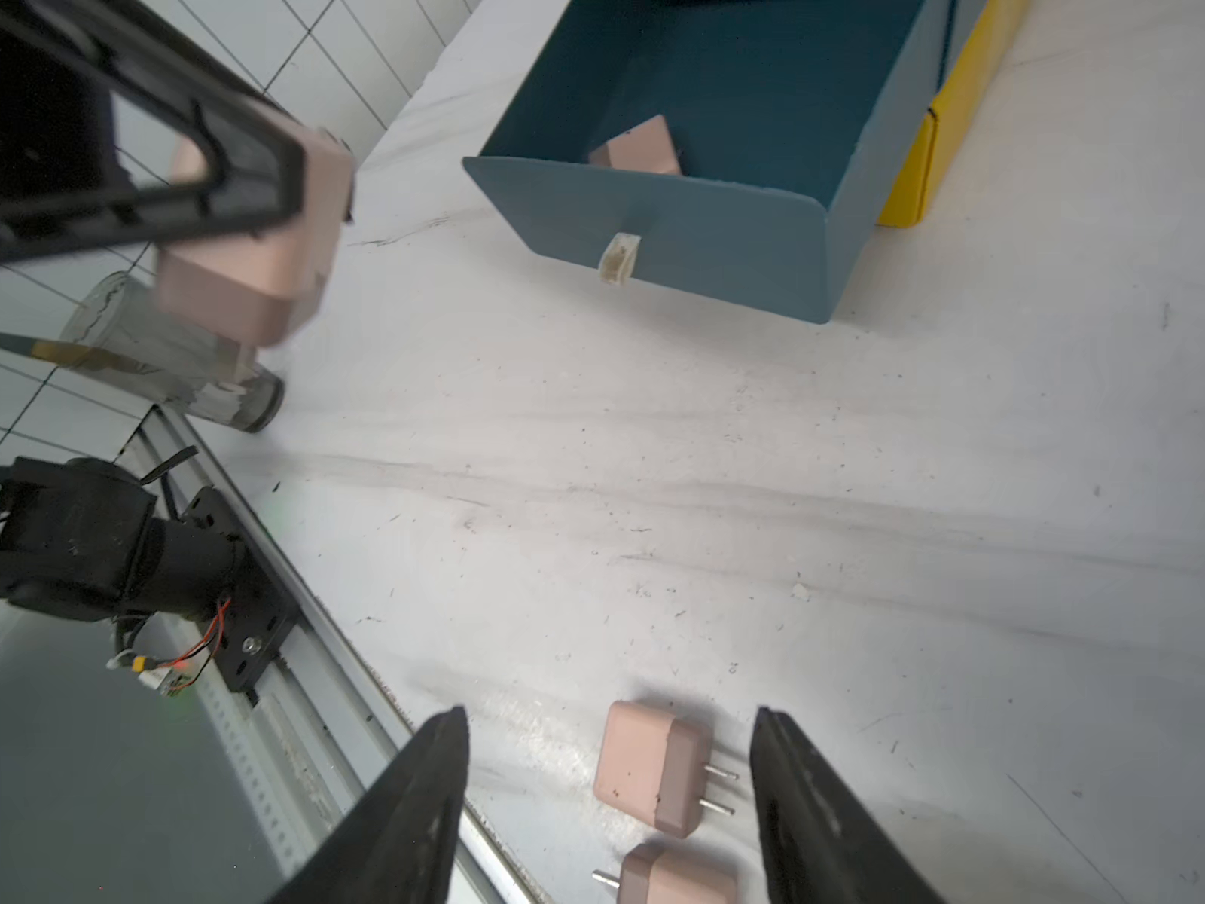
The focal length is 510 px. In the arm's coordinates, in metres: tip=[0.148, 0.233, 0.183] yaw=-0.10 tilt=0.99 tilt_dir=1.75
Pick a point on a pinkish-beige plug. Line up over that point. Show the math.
Pinkish-beige plug: at (654, 767)
Spot straight below the gripper: (752, 735)
Gap right in the picture ≈ -0.039 m
Gap up in the picture ≈ -0.012 m
Picture right, in the arm's axes = (cos(yaw), sin(yaw)) = (cos(-0.10), sin(-0.10)) = (0.995, -0.100)
Picture up, in the arm's axes = (-sin(yaw), cos(yaw)) = (0.100, 0.995)
Move = gap right × picture right + gap up × picture up = -0.039 × (0.995, -0.100) + (-0.012) × (0.100, 0.995) = (-0.040, -0.008) m
Target = tip + move = (0.148, 0.233) + (-0.040, -0.008) = (0.108, 0.225) m
Distance to move = √((-0.040)² + (-0.008)²) = 0.041 m
Lined up already (within 0.02 m)? 0.041 ≥ 0.02, so no
